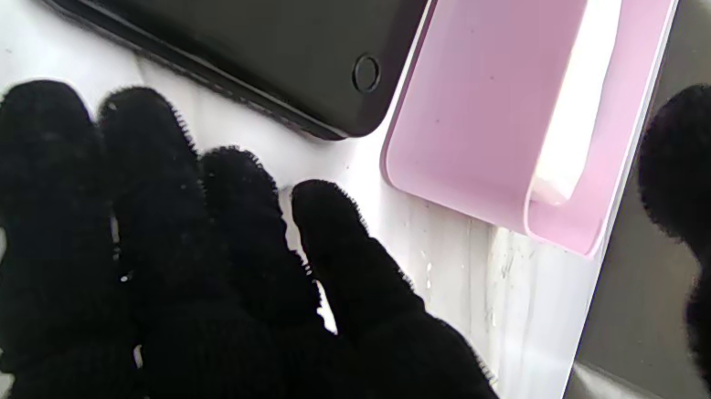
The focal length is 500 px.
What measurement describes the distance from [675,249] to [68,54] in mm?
520

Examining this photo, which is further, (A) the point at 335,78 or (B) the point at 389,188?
(B) the point at 389,188

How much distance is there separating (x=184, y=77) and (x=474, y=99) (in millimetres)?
105

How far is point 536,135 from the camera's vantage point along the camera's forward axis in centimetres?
17.0

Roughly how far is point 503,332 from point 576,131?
0.167 meters

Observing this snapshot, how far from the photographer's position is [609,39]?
25.4 centimetres

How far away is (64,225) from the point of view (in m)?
0.078

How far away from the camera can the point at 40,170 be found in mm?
81

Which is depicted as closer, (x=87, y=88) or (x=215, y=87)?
(x=87, y=88)

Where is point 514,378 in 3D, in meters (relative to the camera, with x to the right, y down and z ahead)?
(0.120, 0.135, 0.400)

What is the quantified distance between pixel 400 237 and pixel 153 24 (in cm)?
15.1

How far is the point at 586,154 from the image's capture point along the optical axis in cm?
26.1

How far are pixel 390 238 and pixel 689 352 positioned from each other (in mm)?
379

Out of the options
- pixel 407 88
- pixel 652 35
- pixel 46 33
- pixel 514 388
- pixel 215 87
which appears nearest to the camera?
pixel 46 33

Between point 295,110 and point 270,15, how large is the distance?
0.031m

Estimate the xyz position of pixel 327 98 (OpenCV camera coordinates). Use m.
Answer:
(-0.009, -0.032, 0.155)

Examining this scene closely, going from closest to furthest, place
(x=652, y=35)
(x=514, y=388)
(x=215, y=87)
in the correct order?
1. (x=215, y=87)
2. (x=652, y=35)
3. (x=514, y=388)

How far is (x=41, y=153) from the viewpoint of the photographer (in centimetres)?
8.2

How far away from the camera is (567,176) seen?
0.250 meters

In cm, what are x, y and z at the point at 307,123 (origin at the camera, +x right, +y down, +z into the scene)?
(-1.6, -2.5, 16.1)

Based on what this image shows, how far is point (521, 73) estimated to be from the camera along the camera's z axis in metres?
0.176

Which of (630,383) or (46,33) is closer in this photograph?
(46,33)

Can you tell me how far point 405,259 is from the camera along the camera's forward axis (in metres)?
0.239
